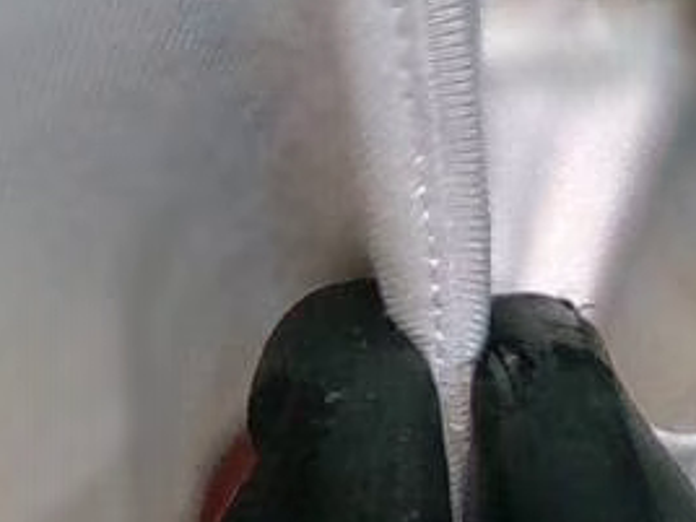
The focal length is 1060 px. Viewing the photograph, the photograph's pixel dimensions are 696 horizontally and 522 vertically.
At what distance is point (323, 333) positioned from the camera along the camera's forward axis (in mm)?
75

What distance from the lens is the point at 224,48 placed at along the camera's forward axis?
8.9 cm

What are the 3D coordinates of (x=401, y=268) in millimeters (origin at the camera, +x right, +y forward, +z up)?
(4, 77, -1)

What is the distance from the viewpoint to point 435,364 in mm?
76

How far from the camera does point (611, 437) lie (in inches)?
2.65

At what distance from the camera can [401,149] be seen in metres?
0.075

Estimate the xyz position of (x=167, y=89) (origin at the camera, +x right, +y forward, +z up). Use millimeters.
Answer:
(-16, 94, 15)

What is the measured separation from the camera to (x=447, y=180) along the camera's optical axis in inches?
2.94

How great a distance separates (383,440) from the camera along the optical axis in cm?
6.7

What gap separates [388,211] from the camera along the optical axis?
7.6 centimetres

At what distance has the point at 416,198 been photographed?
0.075 m
